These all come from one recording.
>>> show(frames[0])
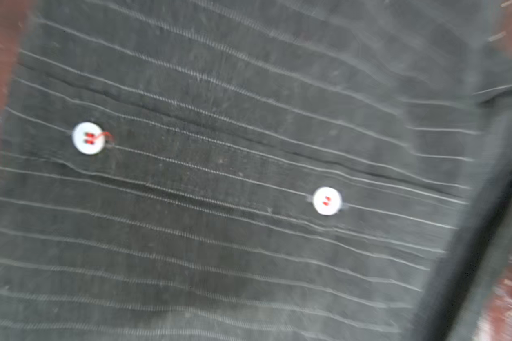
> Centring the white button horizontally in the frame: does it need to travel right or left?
Right
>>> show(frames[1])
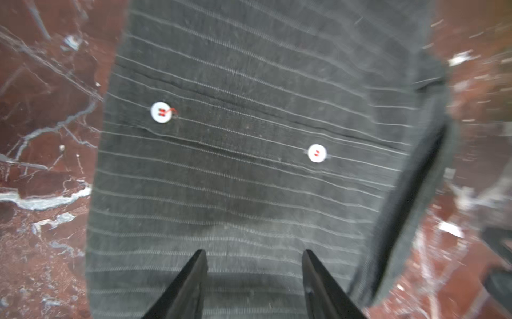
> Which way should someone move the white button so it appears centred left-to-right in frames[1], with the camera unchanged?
Right
